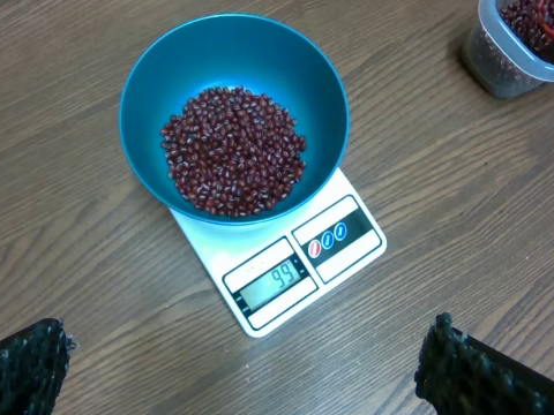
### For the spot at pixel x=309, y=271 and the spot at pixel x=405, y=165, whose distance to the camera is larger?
The more distant is the spot at pixel x=405, y=165.

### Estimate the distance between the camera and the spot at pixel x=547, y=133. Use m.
Close to 0.417 m.

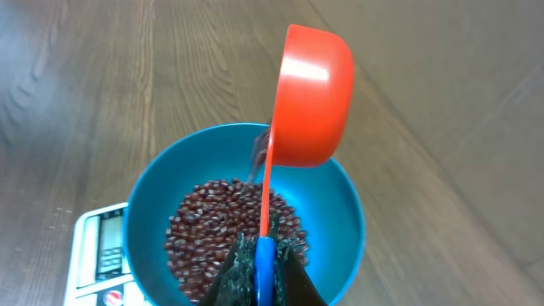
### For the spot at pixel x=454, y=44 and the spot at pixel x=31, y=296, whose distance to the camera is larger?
The more distant is the spot at pixel x=454, y=44.

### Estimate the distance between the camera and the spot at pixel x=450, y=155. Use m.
Close to 0.375 m.

